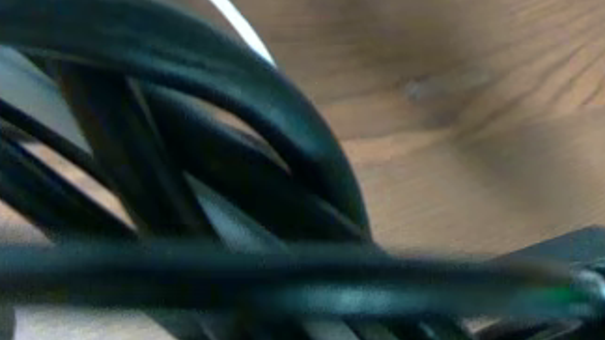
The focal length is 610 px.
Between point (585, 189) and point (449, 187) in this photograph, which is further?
point (585, 189)

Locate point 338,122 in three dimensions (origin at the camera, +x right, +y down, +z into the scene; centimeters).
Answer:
(2.5, -3.1, 39.8)

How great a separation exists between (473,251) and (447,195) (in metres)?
0.05

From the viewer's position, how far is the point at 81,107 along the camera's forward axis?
7.0 centimetres

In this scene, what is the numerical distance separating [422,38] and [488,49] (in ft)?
0.21

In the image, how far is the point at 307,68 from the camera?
0.39 meters

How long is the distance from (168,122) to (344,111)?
1.089ft

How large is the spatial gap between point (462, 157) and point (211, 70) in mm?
395

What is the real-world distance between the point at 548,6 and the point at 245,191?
50.6cm

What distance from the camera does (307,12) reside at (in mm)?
397

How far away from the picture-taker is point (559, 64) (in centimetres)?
50.7

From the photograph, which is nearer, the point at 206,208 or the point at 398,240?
the point at 206,208

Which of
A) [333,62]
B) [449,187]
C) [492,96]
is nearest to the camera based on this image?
[333,62]

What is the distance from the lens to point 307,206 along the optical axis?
0.251 ft

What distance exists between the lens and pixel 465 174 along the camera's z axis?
44.3cm

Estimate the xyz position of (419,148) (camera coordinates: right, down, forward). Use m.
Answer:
(0.083, -0.015, 0.426)

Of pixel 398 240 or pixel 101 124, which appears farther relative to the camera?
pixel 398 240

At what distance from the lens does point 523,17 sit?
0.49 meters

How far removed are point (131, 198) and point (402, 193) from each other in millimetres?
355

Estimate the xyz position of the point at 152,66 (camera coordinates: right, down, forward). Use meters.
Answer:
(-0.016, -0.011, 0.069)

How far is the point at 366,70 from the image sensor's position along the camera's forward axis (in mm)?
413

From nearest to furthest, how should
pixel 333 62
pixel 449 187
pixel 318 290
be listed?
pixel 318 290 → pixel 333 62 → pixel 449 187

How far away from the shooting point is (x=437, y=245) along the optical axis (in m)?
0.42
